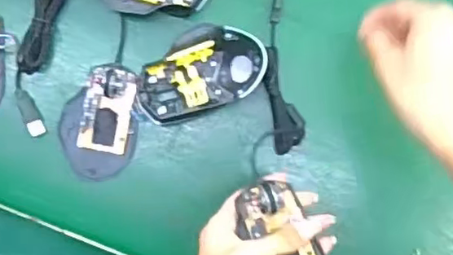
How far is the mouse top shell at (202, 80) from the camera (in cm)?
55.1
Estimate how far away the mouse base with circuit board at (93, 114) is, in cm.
56.3
